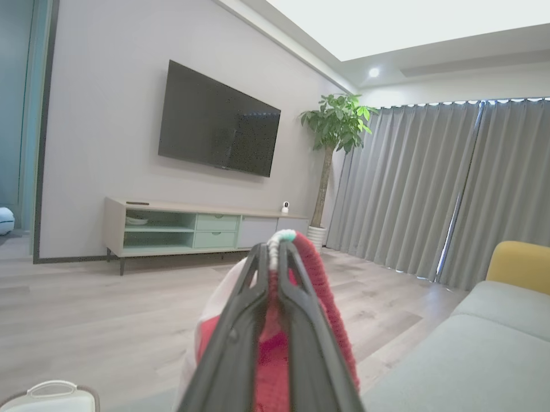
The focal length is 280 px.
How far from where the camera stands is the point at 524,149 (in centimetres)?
281.7

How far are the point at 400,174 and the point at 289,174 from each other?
56.15 inches

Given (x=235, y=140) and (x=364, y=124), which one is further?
(x=364, y=124)

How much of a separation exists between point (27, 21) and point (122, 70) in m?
1.180

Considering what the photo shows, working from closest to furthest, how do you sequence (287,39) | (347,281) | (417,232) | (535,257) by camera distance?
(535,257) < (347,281) < (287,39) < (417,232)

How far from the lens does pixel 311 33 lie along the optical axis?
2.874m

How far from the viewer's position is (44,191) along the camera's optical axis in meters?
1.805

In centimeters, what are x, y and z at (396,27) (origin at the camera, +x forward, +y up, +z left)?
(254.0, 153.9, -105.0)

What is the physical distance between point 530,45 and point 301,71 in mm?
2093

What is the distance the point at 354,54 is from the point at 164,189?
240.9cm

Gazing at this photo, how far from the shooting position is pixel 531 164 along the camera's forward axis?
2.766 metres

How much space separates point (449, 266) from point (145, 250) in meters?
3.135

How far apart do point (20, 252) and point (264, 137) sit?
226.2 cm

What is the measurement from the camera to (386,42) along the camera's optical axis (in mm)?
2781

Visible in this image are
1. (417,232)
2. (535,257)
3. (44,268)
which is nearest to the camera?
(44,268)

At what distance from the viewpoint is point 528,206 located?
2.739 metres

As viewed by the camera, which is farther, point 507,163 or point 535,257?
point 507,163

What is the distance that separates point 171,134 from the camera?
228.0 centimetres

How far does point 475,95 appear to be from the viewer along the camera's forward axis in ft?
10.330

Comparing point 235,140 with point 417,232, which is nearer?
point 235,140

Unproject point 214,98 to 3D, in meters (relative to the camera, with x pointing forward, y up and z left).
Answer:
(2.486, 0.919, 0.517)

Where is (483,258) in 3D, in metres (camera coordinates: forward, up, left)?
(2.934, -0.558, -2.197)

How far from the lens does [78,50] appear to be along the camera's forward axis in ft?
6.022
